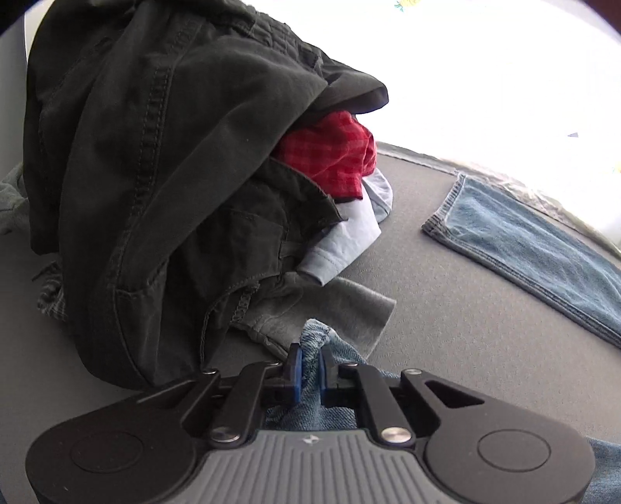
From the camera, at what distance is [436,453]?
5.0cm

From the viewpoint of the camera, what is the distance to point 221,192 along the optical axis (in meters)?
0.12

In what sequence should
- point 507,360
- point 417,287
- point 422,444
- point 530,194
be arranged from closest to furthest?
1. point 422,444
2. point 507,360
3. point 417,287
4. point 530,194

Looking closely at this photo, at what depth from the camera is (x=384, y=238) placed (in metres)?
0.32

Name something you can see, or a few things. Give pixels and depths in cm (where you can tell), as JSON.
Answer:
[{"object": "red checked shirt", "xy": [333, 151], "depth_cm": 22.9}, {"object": "jeans", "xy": [321, 341]}]

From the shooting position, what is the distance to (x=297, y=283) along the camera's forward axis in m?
0.21

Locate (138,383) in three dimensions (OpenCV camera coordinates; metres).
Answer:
(-0.090, 0.054, 0.125)

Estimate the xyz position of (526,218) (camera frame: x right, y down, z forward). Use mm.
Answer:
(367, -105, 381)

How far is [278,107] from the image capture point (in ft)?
0.40

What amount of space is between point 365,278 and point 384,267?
0.03 m

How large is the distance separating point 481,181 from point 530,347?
1.195 feet

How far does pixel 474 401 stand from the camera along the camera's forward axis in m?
0.07

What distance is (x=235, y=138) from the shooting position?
0.12m

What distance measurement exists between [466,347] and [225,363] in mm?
195

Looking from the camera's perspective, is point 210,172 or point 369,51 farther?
point 369,51

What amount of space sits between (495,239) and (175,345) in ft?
1.20

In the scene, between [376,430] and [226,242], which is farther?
[226,242]

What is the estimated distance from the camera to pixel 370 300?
208 mm
